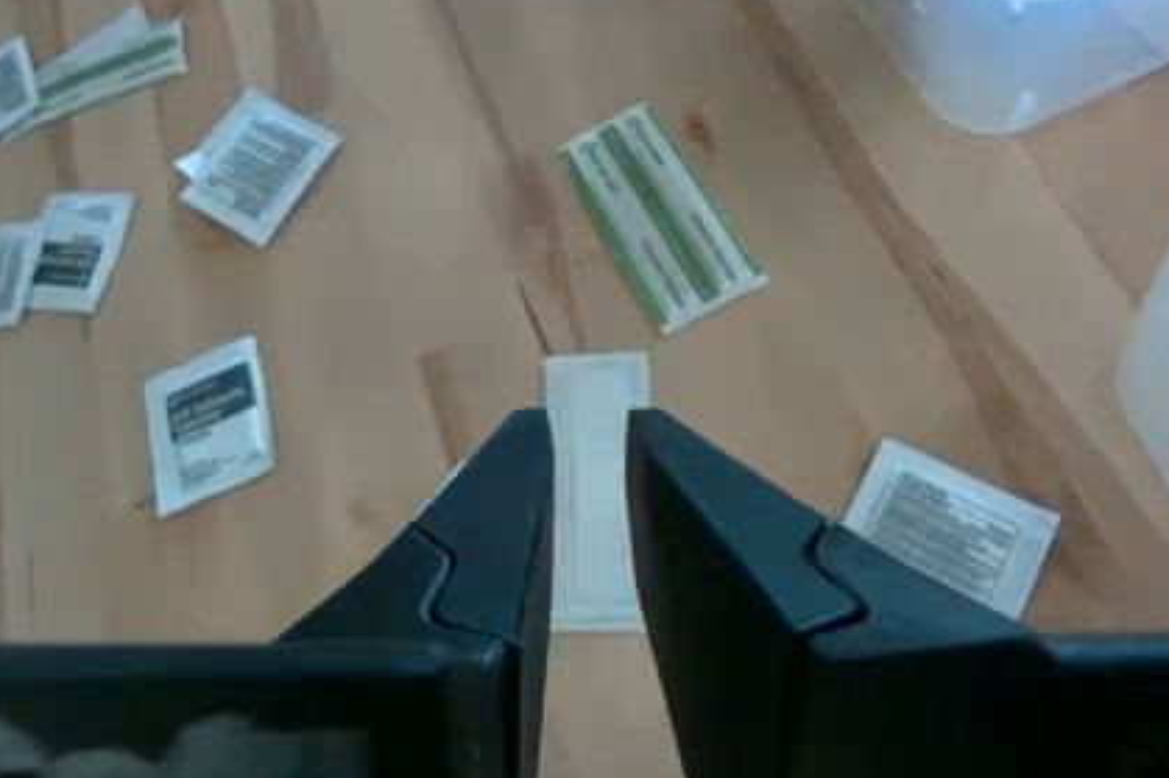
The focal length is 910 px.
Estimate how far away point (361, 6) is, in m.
0.41
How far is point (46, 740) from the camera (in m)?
0.03
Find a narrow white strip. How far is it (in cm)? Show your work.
Pixel: (592, 503)
Edge pixels: (595, 355), (595, 631)
Size in pixels = 631 − 355 = 276 px
Physical size ≈ 8.9 cm
Depth = focal length × physical size ÷ size in pixels = 910 × 8.9 ÷ 276 = 29.3 cm
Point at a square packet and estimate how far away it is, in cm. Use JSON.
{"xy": [944, 517], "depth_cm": 26.3}
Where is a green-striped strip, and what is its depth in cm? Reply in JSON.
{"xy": [662, 221], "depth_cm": 32.7}
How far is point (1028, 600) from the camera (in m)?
0.25
